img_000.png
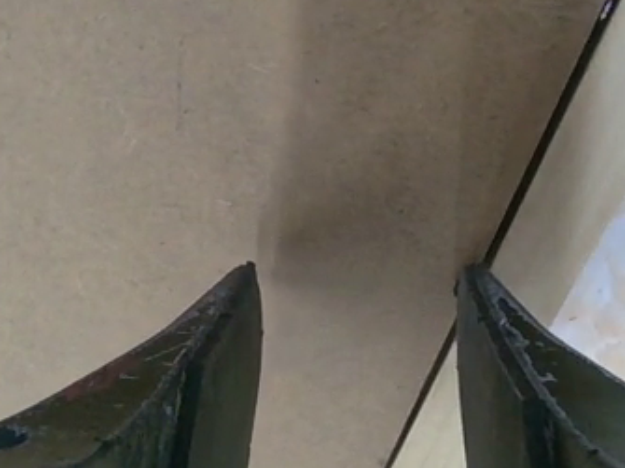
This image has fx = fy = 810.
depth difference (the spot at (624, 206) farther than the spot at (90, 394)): 6 cm
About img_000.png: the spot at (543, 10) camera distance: 12 cm
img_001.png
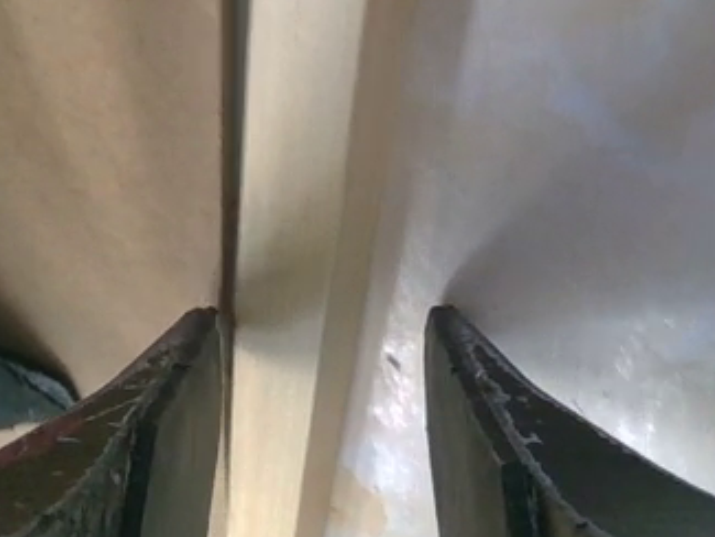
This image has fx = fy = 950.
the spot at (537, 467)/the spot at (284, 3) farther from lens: the spot at (284, 3)
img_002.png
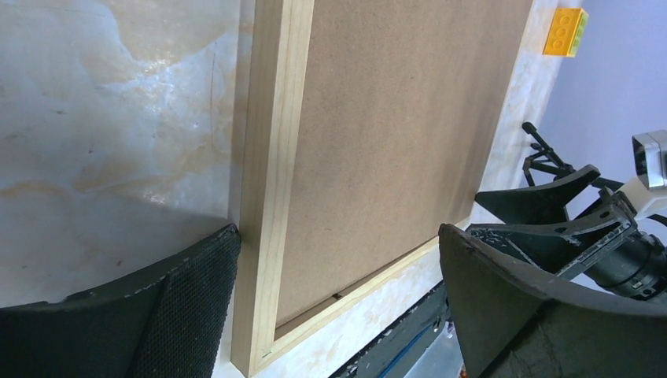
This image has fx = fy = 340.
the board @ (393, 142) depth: 22 cm
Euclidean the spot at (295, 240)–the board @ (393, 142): 9 cm
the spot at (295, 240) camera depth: 17 cm
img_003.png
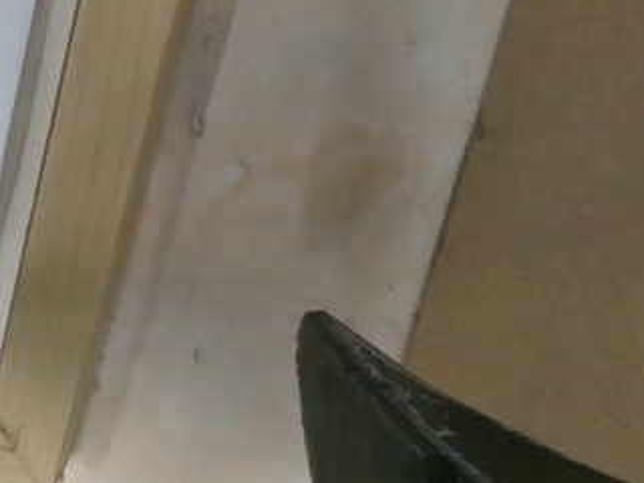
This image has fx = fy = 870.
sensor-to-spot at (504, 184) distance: 16 cm
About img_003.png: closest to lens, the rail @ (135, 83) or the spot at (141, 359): the rail @ (135, 83)
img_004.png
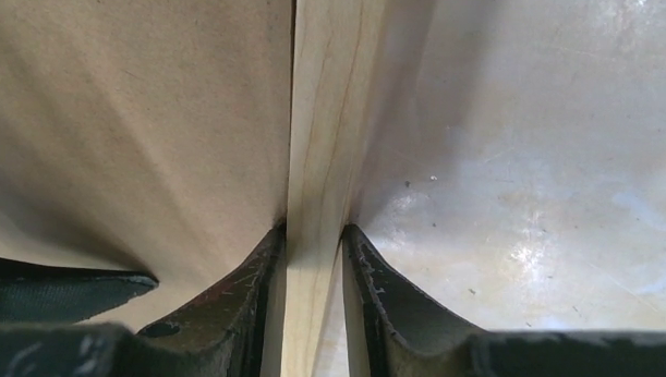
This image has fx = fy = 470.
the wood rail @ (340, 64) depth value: 10 cm
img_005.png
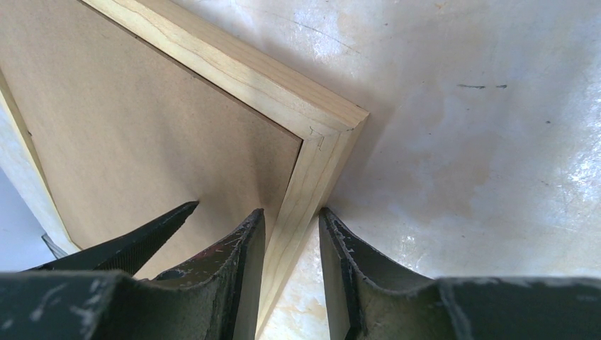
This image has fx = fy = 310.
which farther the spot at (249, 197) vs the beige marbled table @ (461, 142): the spot at (249, 197)
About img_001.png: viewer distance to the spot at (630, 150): 12 cm
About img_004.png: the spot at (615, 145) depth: 10 cm
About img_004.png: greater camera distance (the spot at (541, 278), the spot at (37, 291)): the spot at (37, 291)
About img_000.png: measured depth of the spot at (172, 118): 15 cm
